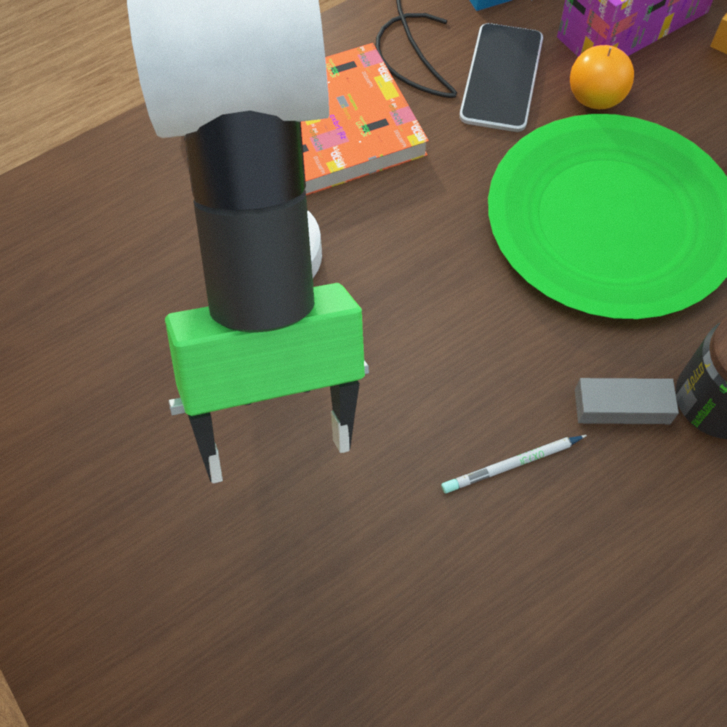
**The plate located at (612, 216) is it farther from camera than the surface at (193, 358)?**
yes

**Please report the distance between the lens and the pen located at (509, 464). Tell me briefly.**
0.751 m, roughly.

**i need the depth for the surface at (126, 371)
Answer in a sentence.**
It's roughly 0.807 m from the lens.

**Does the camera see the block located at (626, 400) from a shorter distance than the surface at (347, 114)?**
yes

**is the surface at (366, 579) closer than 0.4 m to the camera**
no

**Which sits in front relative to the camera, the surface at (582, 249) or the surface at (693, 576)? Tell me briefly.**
The surface at (693, 576), by the look of it.

